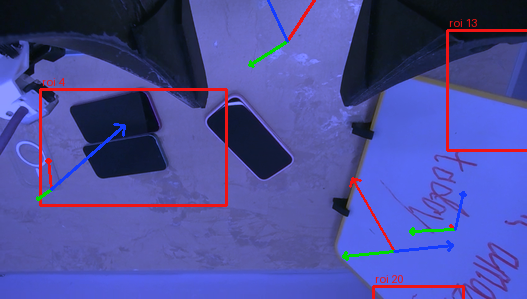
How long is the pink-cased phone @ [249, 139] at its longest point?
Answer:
About 15.1 centimetres.
